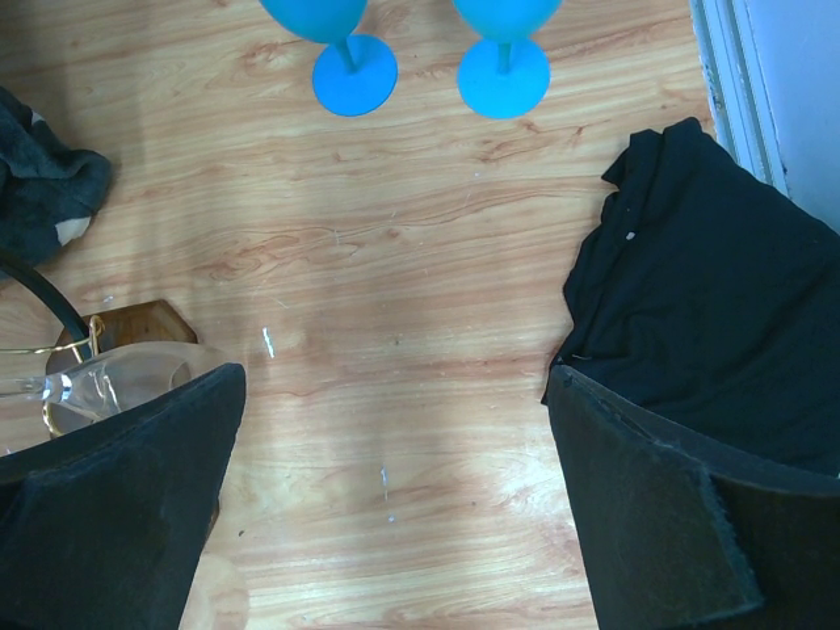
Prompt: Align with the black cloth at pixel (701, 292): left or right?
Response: Right, as far as I can tell.

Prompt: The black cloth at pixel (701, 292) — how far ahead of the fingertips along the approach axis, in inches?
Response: Close to 5.9 in.

